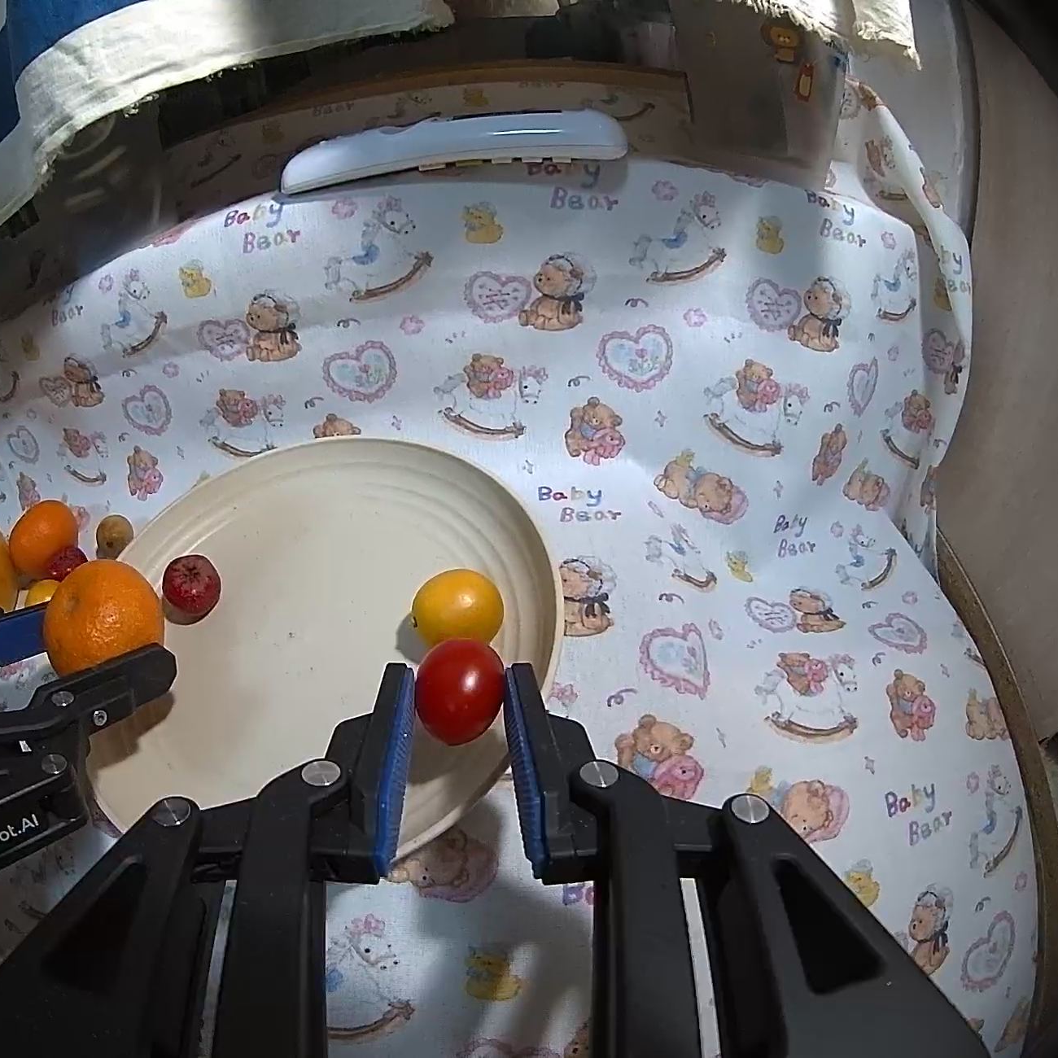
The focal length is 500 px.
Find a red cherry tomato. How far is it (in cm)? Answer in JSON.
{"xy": [460, 674], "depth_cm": 11.5}
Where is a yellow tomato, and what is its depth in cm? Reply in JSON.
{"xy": [460, 604], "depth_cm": 15.6}
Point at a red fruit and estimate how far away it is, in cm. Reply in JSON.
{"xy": [194, 585], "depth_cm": 18.5}
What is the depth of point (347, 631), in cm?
18.1
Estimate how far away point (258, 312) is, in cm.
19.8
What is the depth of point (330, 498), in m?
0.23
